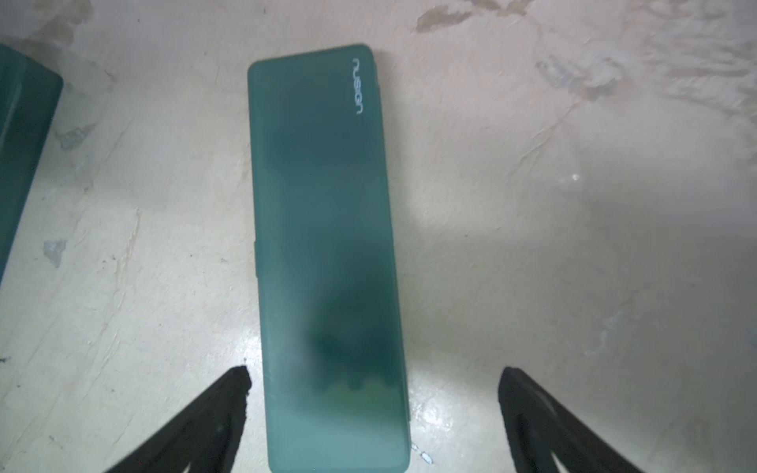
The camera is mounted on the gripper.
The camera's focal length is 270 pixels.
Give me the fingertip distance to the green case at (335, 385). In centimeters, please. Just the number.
4.6
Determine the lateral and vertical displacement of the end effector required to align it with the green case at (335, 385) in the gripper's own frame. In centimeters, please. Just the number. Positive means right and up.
[-2.0, -3.3]
